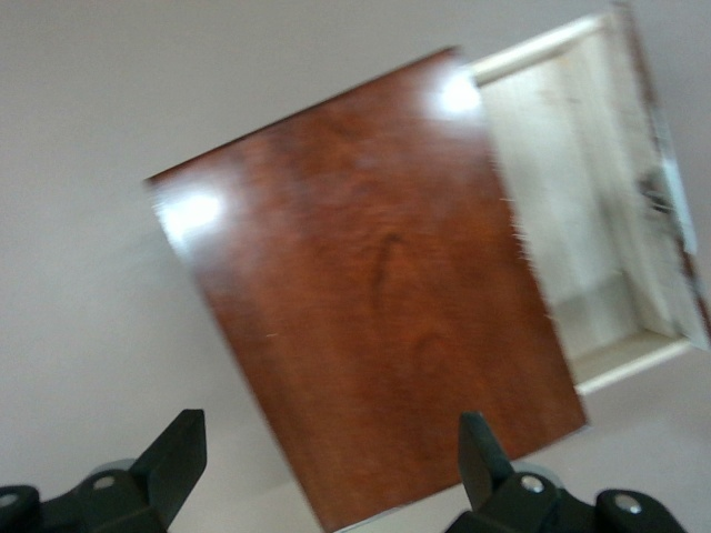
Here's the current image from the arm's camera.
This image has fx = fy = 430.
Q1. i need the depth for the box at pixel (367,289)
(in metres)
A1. 0.348 metres

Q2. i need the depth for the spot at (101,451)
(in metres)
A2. 0.591 metres

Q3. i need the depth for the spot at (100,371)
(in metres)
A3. 0.572 metres

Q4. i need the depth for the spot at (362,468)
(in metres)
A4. 0.377 metres

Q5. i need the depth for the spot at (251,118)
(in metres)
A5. 0.526 metres

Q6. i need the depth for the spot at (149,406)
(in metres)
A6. 0.583 metres

